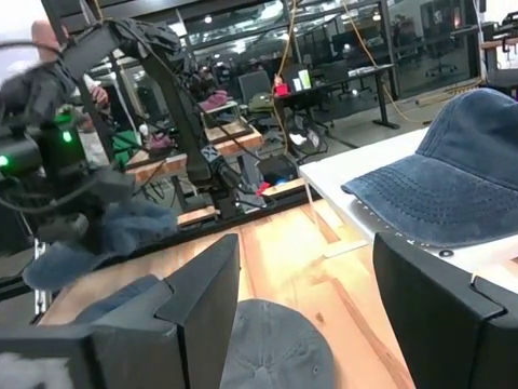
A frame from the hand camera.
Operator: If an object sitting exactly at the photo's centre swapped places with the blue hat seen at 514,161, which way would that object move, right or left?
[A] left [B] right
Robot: B
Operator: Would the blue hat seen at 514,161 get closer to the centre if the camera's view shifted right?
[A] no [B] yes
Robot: B
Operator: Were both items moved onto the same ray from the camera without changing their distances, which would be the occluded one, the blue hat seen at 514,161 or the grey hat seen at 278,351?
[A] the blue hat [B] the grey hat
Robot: B
